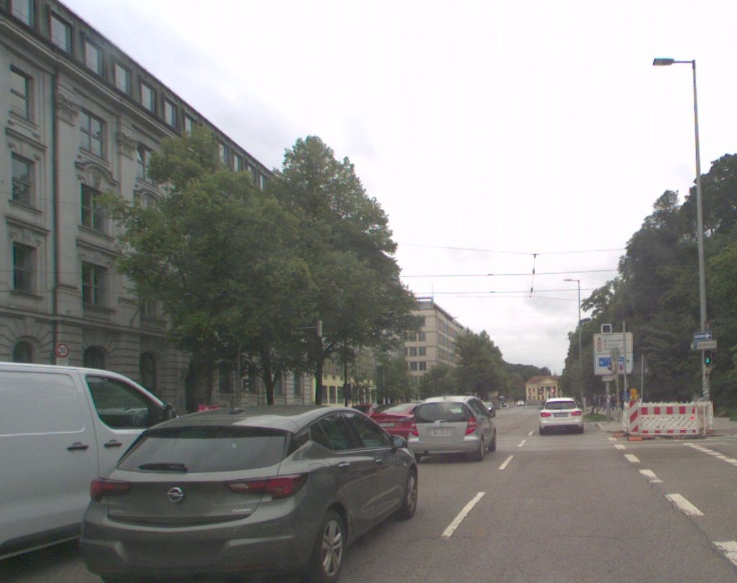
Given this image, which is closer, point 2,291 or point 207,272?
point 207,272

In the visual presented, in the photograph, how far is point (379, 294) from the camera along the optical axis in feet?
145

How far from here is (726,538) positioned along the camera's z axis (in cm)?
527

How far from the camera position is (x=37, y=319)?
35546mm

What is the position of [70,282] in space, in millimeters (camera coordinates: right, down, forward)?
(-14487, -49, 37758)

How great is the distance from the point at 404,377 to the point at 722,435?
5206 cm

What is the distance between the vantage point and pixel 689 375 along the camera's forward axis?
1367 inches

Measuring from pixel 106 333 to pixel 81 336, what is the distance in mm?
1859

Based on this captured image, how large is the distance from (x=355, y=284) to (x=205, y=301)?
761cm

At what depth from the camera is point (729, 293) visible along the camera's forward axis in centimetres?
3450

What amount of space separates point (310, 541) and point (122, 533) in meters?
1.18

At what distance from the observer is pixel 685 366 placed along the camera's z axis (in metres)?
35.2

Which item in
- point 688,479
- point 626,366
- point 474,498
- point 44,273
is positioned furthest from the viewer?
point 44,273

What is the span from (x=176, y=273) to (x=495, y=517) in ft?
109

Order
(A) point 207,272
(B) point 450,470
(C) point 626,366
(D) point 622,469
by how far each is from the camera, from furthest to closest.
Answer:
1. (C) point 626,366
2. (A) point 207,272
3. (B) point 450,470
4. (D) point 622,469

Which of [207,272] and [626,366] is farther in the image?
[626,366]

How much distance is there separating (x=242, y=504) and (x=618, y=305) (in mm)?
62498

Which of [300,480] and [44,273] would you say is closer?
[300,480]

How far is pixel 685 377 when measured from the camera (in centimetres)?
3498

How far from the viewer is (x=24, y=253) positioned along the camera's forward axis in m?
36.7

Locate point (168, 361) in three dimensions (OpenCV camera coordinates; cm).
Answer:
(-1200, 468, 4425)

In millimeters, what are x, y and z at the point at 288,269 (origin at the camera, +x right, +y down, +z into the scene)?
(-3134, -842, 29980)

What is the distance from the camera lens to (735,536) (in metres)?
5.32
